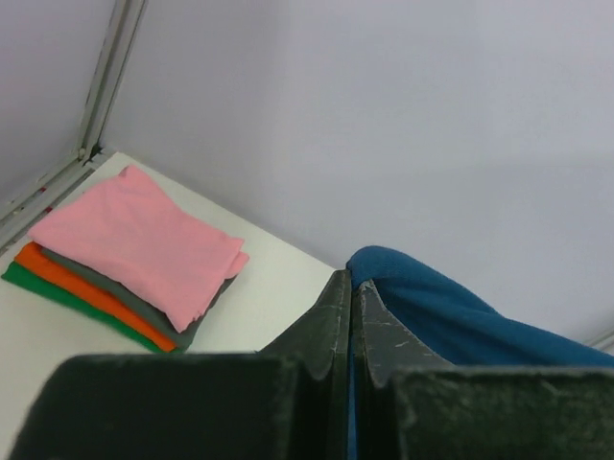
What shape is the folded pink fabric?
Roughly rectangular
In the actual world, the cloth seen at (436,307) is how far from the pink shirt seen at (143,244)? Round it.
20 inches
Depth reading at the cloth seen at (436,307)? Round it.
6 inches
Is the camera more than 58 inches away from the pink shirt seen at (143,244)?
Nope
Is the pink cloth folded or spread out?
The pink cloth is folded.
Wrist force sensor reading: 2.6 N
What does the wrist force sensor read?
The wrist force sensor reads 2.6 N.
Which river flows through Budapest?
The Danube
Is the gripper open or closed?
The gripper is closed, pinching the blue fabric.
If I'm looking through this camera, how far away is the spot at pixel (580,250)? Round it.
32 inches
